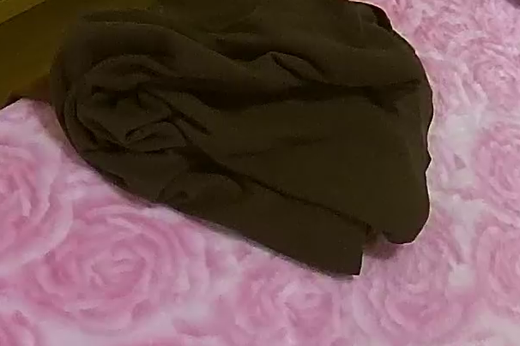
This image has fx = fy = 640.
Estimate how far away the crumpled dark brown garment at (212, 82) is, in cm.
41.5
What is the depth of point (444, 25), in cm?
49.2
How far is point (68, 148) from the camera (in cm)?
42.7
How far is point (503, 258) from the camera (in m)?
0.409
